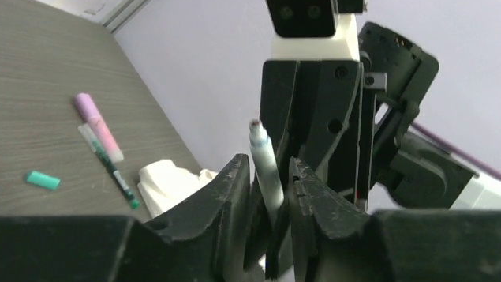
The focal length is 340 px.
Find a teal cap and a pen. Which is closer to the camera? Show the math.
Teal cap: at (40, 179), depth ≈ 36.4 cm
Pen: at (84, 129), depth ≈ 48.0 cm
Depths: 36.4 < 48.0
Answer: teal cap
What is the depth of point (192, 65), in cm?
75.8
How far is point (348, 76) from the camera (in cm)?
19.2
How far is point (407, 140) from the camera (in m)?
0.286
